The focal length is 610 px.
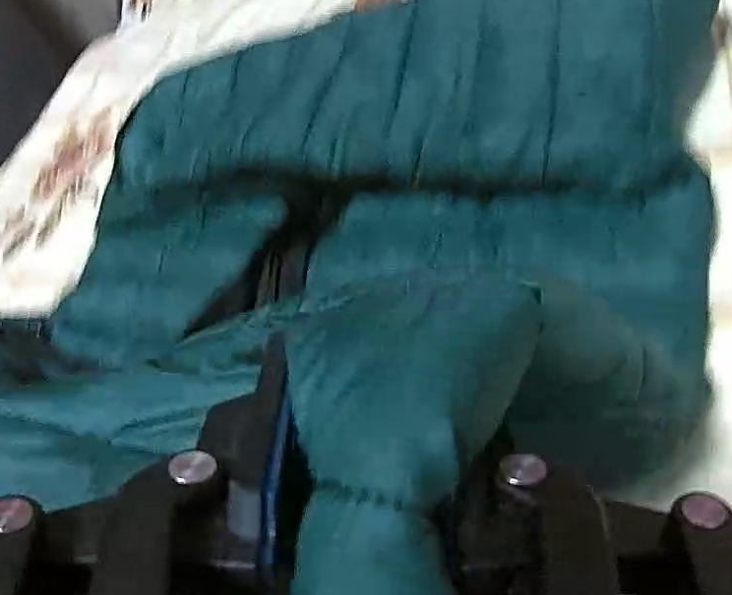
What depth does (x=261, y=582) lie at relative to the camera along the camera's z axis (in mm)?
73

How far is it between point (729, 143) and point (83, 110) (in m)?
0.844

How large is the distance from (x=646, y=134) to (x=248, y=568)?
0.241 meters

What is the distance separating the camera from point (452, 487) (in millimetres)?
81

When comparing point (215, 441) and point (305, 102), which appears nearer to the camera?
point (215, 441)

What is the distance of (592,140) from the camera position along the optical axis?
245 millimetres

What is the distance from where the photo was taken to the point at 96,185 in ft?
1.985

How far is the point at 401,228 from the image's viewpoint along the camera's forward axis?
1.019ft

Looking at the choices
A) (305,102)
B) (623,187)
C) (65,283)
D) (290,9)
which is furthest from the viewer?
(290,9)

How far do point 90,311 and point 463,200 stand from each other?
266 millimetres

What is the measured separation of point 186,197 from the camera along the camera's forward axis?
15.59 inches

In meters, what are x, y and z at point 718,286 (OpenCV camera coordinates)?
(0.151, 0.001, 0.228)

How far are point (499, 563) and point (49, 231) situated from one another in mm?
648

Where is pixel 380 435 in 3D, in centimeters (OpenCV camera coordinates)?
(0.2, 2.0, 8.5)

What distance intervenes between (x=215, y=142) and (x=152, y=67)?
1.699 ft

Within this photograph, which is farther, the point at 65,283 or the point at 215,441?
the point at 65,283

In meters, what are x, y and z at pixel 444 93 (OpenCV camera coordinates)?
(0.042, -0.106, 0.301)

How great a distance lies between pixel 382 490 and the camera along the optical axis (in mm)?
80

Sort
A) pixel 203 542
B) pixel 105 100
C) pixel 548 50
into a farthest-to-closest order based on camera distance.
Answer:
pixel 105 100 → pixel 548 50 → pixel 203 542

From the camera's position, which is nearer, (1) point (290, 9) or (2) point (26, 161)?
(1) point (290, 9)

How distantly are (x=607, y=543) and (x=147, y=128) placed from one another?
430 mm

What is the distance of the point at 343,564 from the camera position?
76mm

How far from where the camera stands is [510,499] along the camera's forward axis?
0.081m
